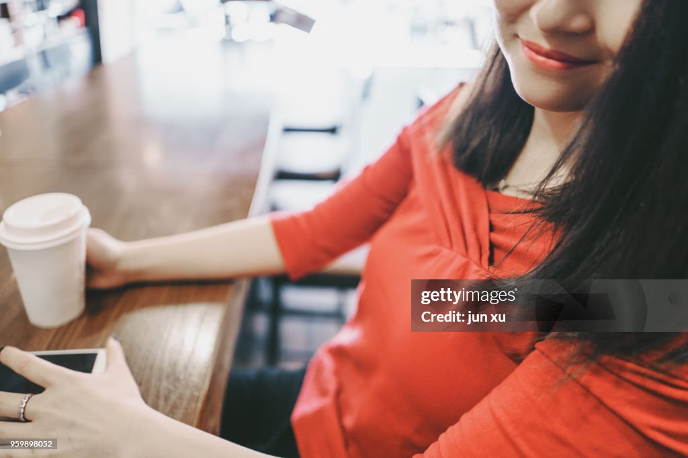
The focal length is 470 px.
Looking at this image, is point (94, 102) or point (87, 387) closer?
point (87, 387)

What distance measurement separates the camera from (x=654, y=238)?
20.8 inches

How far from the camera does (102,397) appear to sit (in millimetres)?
633

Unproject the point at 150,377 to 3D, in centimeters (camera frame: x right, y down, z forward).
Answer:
(-29, 23, 71)

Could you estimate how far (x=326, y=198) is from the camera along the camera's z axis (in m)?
1.08

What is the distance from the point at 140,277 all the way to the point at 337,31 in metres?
3.99

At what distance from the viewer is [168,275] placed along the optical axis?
93 centimetres

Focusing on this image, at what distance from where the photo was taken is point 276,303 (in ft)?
7.04

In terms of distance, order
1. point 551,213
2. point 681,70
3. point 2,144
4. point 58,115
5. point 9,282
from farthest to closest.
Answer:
point 58,115
point 2,144
point 9,282
point 551,213
point 681,70

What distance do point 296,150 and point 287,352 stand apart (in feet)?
3.20

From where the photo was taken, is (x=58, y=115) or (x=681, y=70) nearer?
(x=681, y=70)

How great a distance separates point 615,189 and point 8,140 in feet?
4.93

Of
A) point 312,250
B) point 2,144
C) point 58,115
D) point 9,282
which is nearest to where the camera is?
point 9,282

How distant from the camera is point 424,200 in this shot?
2.89 feet

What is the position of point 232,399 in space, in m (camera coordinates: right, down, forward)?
(-0.26, 0.40, 1.09)

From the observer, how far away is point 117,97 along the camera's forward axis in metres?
1.82

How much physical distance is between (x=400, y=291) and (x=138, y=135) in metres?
1.15

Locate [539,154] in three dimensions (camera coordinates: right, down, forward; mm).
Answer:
(333, -127, 798)

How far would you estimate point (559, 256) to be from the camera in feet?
1.95

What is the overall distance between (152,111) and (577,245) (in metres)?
1.59

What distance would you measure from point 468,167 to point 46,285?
2.42 feet

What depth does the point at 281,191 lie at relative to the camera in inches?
78.6

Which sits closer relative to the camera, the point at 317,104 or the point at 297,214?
the point at 297,214
